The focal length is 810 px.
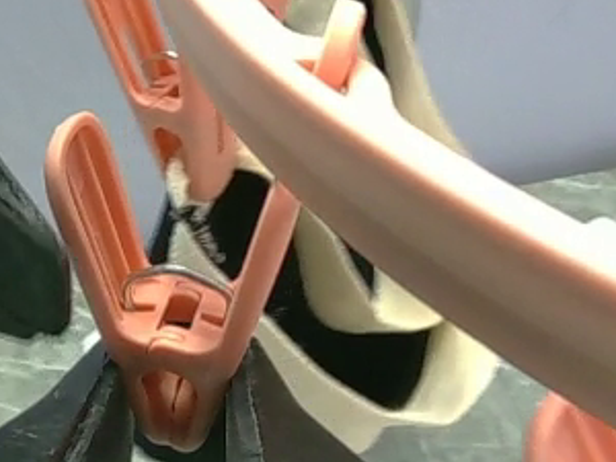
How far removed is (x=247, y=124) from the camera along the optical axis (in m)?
0.101

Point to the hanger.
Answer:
(401, 204)

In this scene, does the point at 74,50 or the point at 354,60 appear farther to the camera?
the point at 74,50

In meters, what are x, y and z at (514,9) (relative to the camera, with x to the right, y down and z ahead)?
(0.138, -0.151, 0.573)

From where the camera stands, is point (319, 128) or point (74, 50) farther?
point (74, 50)

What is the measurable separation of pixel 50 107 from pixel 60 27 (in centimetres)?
5.7

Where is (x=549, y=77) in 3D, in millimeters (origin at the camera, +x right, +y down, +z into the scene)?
(176, -113, 622)

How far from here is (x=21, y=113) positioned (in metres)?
0.509

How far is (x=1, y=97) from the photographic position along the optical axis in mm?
497

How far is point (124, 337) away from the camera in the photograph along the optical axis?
0.121m

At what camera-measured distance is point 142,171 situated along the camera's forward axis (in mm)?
570

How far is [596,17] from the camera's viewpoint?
0.599 metres

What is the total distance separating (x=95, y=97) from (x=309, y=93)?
454mm

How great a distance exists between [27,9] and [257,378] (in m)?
0.410

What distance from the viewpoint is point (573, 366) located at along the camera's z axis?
81 millimetres

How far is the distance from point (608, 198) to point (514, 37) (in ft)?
0.488

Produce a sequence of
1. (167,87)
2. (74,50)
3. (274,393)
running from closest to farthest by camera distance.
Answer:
(274,393) → (167,87) → (74,50)

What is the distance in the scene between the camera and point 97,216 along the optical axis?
0.396ft
